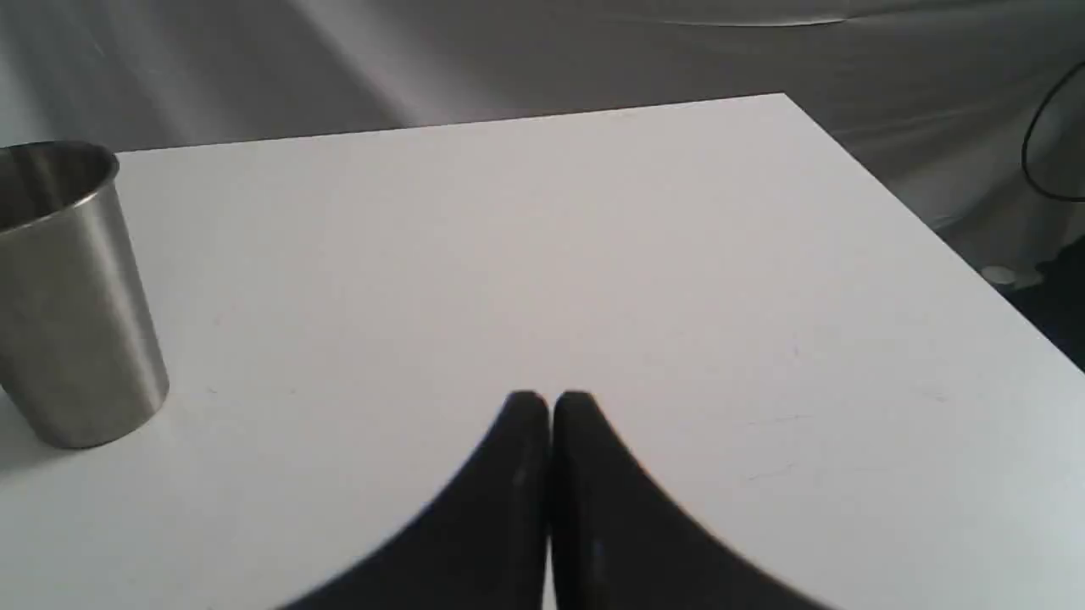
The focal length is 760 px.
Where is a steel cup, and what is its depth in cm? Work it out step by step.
Pixel: (71, 298)
Edges: (29, 143), (98, 445)
Apparent size = √((98 - 29)² + (445 - 143)²) = 310 px
Actual size ≈ 14.2 cm
Depth = focal length × actual size / apparent size = 760 × 14.2 / 310 = 34.8 cm
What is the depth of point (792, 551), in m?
0.31
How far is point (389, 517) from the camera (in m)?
0.32
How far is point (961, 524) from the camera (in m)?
0.32
